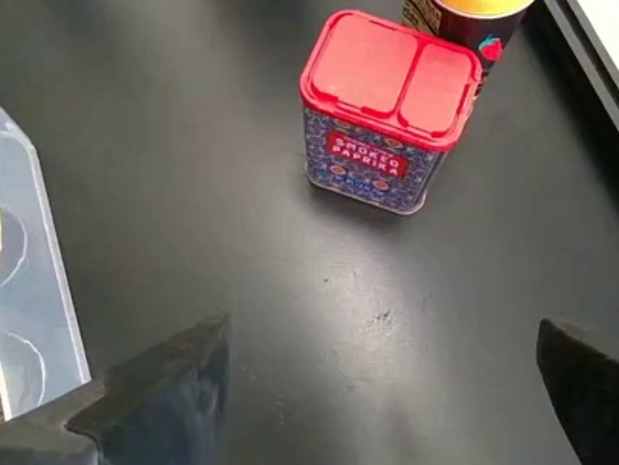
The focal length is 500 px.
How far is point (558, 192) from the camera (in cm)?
27.5
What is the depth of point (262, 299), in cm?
25.1
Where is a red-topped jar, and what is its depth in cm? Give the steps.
Location: (391, 80)
Endpoints: (300, 84), (456, 140)
Apparent size = √((456 - 300)² + (140 - 84)²) = 166 px
Physical size ≈ 6.4 cm
Depth = focal length · physical size / apparent size = 500 · 6.4 / 166 = 19.3 cm
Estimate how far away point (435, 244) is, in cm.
26.3
